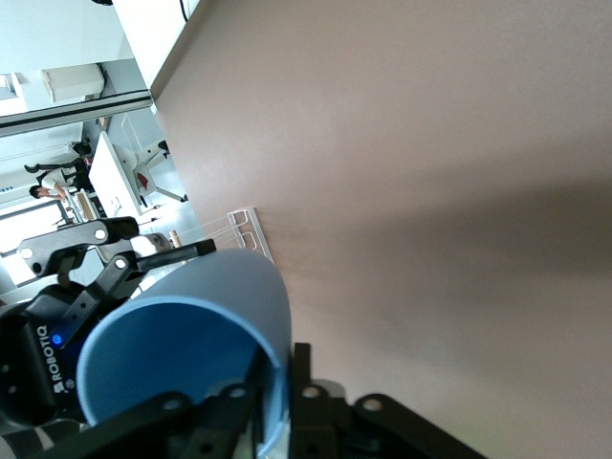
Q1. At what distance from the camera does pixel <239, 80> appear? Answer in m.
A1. About 0.693 metres.

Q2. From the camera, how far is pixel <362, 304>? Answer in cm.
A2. That's 64.5 centimetres.

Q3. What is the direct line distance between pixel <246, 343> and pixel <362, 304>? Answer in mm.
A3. I'd say 459 millimetres.

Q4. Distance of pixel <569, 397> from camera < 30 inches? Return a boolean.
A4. True

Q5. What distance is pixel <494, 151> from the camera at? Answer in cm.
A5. Estimated at 36.3 centimetres.

